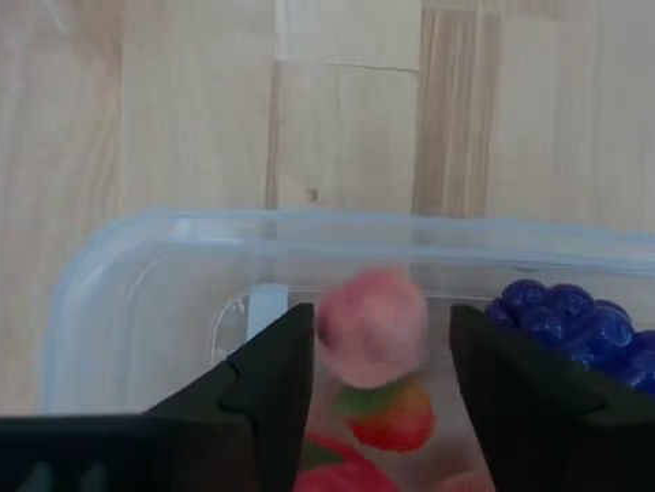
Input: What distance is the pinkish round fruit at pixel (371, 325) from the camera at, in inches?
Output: I'd say 4 in.
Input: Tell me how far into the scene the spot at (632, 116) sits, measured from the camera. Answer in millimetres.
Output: Somewhere near 143 mm.
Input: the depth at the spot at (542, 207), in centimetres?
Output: Close to 14 cm.
